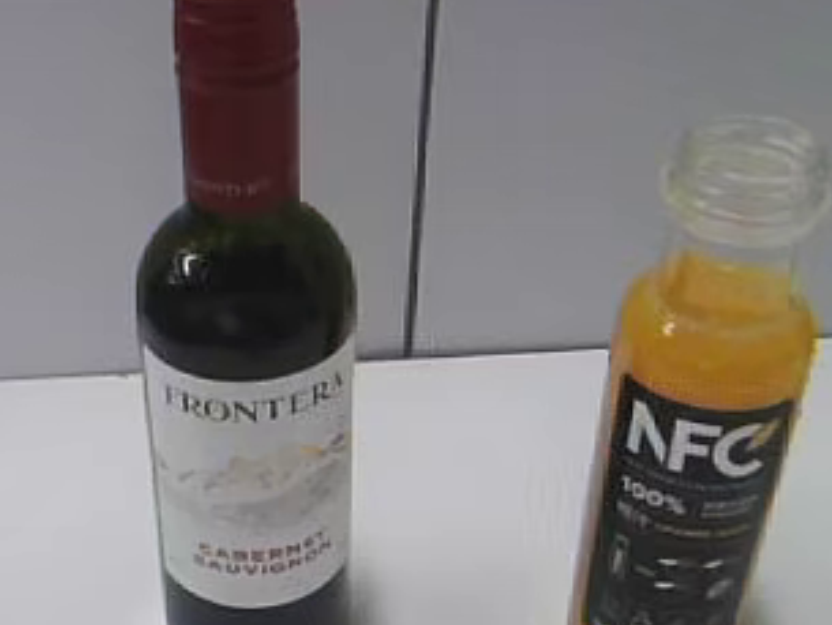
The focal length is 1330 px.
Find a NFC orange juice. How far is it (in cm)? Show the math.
Pixel: (713, 337)
Endpoints: (608, 378), (790, 427)
Apparent span = √((790 − 608)² + (427 − 378)²) = 188 px
True span ≈ 5.0 cm
Depth = focal length × true span ÷ apparent span = 1330 × 5.0 ÷ 188 = 35.4 cm
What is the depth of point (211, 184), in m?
0.338
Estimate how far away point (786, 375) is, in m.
0.356
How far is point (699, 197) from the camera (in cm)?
34.6
